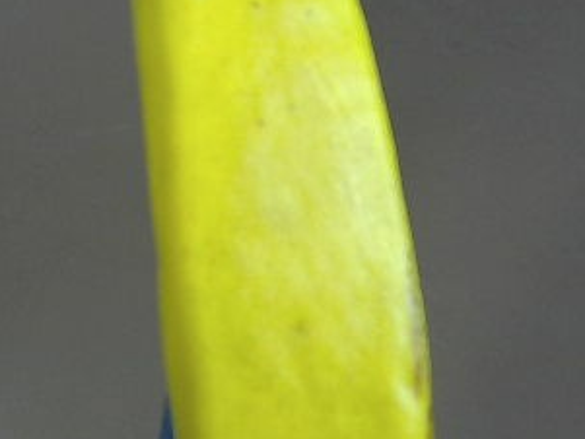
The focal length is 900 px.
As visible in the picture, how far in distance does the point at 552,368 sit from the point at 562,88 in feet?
0.355

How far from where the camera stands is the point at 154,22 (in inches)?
4.60

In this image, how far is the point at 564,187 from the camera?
356 millimetres

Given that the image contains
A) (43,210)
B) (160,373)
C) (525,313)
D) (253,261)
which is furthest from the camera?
(43,210)

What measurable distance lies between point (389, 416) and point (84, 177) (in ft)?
1.144

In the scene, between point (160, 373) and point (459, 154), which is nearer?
point (459, 154)

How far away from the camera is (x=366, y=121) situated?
4.64 inches

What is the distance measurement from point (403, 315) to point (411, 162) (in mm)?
268

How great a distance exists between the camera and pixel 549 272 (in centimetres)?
35.8

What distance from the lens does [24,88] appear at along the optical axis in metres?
0.455

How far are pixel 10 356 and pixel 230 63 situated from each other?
38.0 centimetres

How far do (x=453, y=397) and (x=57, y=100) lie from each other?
23.9cm

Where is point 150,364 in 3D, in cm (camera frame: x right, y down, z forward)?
(-6.7, 6.9, 42.6)

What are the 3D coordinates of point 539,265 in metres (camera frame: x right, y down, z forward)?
(0.095, 0.017, 0.360)

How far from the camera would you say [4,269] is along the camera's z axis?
1.508 feet

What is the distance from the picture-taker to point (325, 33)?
11.9 centimetres

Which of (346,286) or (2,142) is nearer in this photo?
(346,286)

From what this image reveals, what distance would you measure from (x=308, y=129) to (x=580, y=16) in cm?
27.1

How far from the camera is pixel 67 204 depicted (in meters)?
0.445

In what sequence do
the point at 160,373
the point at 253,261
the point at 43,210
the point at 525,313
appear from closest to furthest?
the point at 253,261 < the point at 525,313 < the point at 160,373 < the point at 43,210

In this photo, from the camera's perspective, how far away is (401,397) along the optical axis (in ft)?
0.377

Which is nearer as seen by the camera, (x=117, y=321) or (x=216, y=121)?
(x=216, y=121)

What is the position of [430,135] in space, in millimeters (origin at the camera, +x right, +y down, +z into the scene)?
(57, -35, 376)
